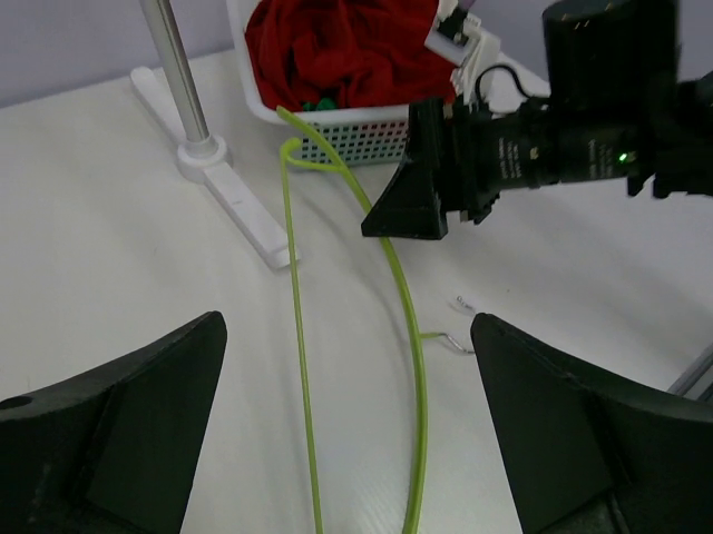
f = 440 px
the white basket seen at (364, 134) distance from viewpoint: 0.460 m
